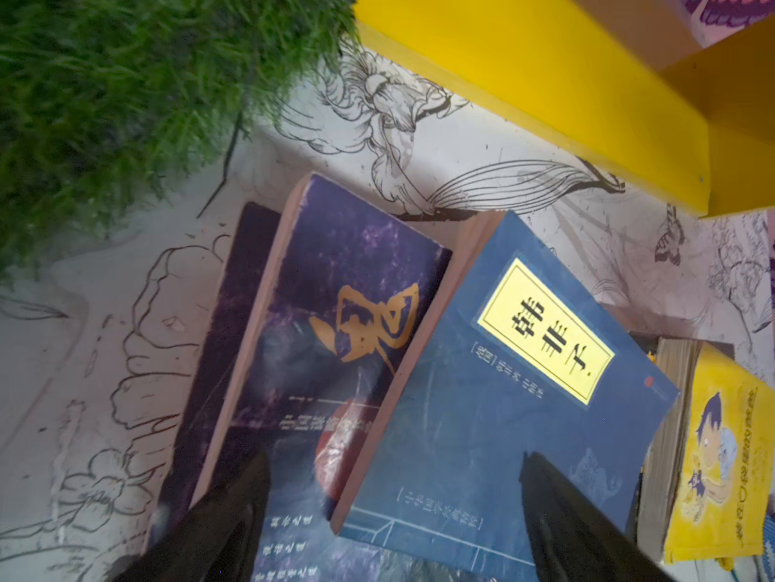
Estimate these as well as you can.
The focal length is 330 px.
Would the claim 'the dark purple book seen at x=340, y=312 sits to the left of the yellow label seen at x=548, y=331 from the camera's view' be a mistake?

no

Suppose a pointer is wrongly resting on the yellow label seen at x=548, y=331 instead of the dark purple book seen at x=340, y=312. To fix it, should it slide left or right in the picture?

left

